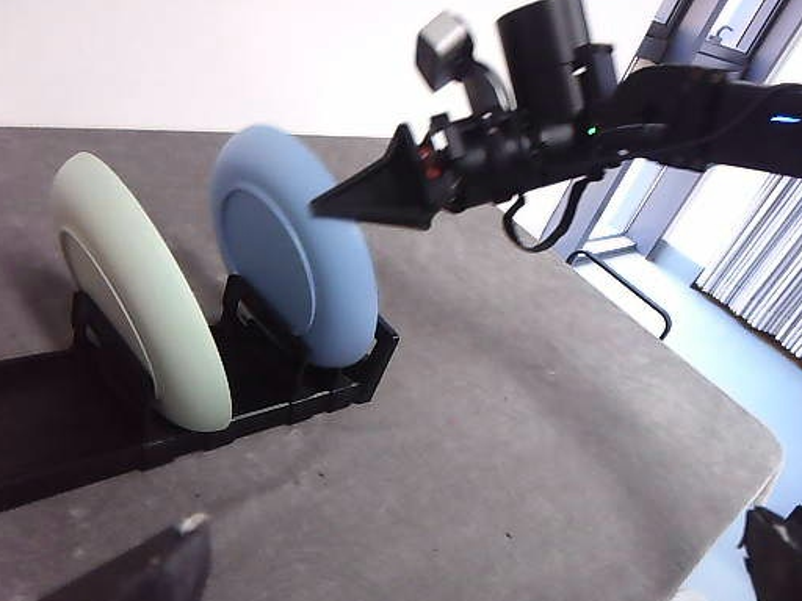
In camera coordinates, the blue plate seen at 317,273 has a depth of 492 mm.
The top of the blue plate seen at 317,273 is 206 mm above the table.
